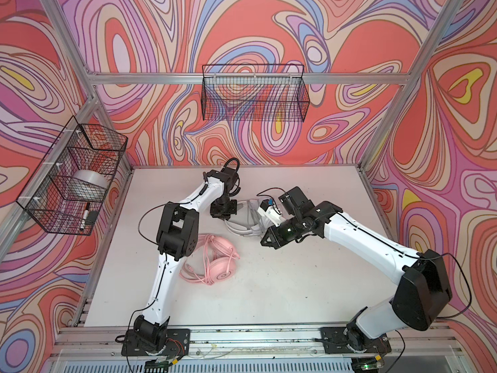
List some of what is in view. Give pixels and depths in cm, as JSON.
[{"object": "aluminium front rail", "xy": [428, 340], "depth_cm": 76.7}, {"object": "white tape roll", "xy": [84, 184], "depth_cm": 71.0}]
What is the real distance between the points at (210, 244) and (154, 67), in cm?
68.7
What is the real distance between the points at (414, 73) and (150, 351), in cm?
127.3
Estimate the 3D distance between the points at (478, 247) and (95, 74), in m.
1.335
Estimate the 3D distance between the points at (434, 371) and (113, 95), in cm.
142.6
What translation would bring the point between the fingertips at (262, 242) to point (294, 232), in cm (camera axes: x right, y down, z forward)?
7.8, -5.2, -11.1
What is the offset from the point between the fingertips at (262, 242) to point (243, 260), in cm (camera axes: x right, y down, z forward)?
-6.0, 9.3, 11.8
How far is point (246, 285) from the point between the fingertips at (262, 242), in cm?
17.5
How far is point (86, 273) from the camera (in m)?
0.925
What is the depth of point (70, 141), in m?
0.783
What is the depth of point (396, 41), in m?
0.853
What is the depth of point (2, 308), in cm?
58.3
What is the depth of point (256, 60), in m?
0.914
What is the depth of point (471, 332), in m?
0.702
